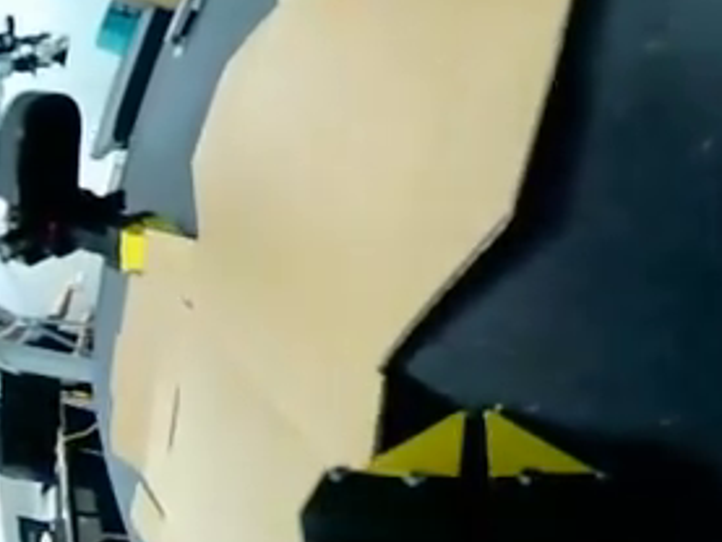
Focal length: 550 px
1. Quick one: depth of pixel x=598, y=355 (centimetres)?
9.1 cm
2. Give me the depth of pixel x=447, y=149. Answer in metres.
0.130 m
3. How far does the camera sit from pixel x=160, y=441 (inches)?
12.8 in
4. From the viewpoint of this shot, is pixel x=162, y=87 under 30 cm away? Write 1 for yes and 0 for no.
0
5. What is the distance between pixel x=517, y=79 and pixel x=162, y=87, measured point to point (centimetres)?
59.2 cm
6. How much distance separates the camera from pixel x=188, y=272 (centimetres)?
30.7 cm
